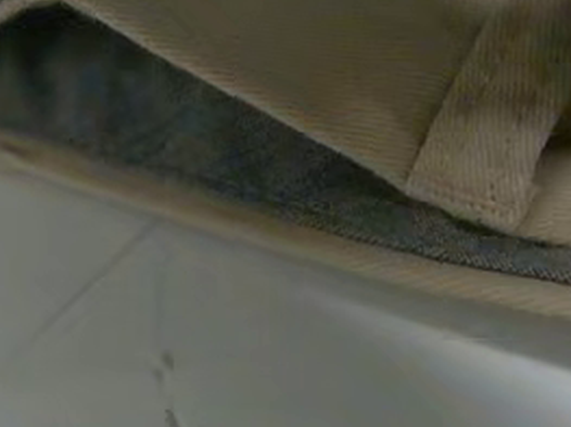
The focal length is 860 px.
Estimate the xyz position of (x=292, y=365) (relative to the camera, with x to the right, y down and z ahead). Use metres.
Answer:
(0.000, 0.018, 0.105)

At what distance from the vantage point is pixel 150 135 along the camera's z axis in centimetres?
13.8

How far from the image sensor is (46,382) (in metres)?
0.108

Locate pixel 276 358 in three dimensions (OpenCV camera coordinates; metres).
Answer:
(-0.001, 0.017, 0.106)

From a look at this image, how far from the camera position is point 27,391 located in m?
0.108

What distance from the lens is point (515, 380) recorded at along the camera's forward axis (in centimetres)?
9.9

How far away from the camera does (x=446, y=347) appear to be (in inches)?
4.08

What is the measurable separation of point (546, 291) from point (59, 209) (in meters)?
0.074

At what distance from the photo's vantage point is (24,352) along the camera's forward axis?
113 mm

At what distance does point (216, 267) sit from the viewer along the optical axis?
119 mm

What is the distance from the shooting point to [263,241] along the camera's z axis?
12.1cm

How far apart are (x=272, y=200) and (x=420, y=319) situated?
1.12 inches

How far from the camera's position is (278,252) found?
0.394ft

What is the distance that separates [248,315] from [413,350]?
2.1 cm

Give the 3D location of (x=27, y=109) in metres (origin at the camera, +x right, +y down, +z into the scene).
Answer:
(-0.047, -0.019, 0.150)
